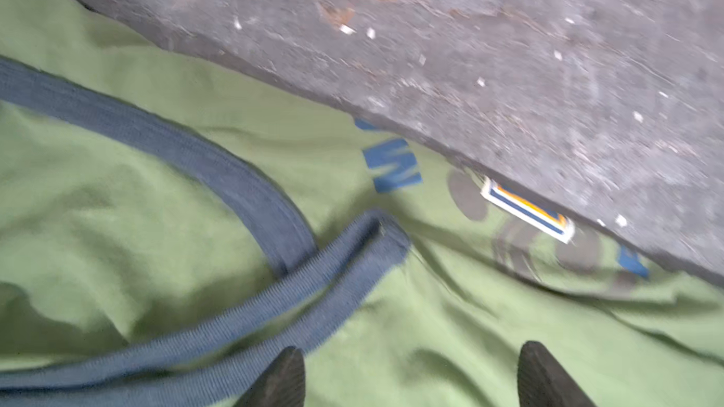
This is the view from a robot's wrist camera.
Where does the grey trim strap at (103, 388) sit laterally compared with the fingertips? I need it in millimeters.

Left by 145 mm.

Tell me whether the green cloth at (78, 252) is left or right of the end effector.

Left.

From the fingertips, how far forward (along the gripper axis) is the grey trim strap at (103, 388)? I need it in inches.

1.8 in.

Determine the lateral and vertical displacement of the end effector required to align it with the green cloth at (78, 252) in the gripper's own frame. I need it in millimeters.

Left by 165 mm, then down by 23 mm.

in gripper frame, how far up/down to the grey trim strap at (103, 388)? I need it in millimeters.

Down by 71 mm.

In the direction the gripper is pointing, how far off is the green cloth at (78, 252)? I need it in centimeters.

8.0 cm.

